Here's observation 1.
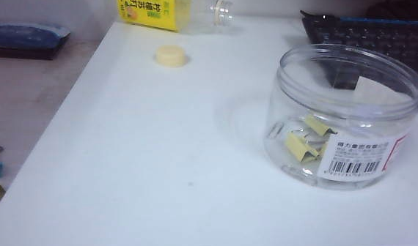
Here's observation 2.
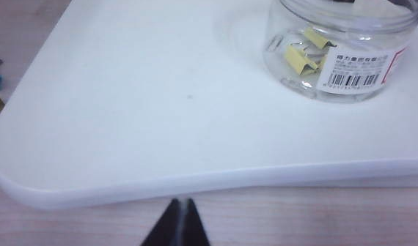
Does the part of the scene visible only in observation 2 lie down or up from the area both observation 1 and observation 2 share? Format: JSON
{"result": "down"}
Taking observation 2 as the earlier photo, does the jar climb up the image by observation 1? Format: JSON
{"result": "no"}
